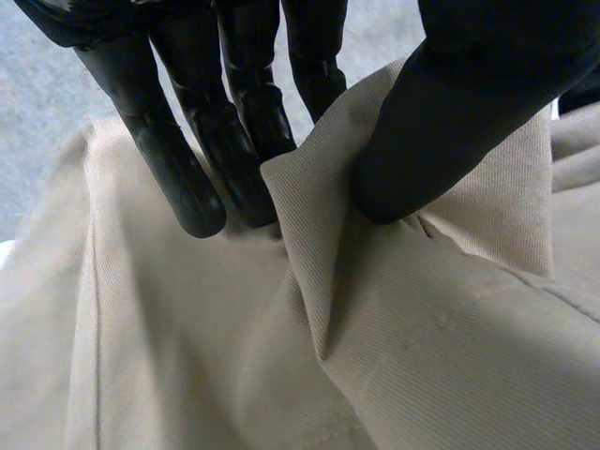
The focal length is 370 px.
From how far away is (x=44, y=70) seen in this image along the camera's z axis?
1.772ft

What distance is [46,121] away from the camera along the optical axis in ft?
1.835

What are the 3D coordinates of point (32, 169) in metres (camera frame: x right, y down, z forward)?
(-0.421, -0.093, 0.572)

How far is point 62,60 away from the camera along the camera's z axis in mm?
543

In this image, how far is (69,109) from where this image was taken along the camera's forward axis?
0.565m

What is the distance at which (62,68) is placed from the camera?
546 mm

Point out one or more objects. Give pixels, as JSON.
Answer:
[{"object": "cloth", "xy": [422, 356]}]

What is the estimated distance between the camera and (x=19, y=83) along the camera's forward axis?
0.534 m

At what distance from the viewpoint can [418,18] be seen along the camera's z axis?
71.4 cm

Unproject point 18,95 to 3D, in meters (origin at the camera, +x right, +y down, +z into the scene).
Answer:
(-0.417, -0.196, 0.538)

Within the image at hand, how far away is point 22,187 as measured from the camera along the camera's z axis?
1.888ft
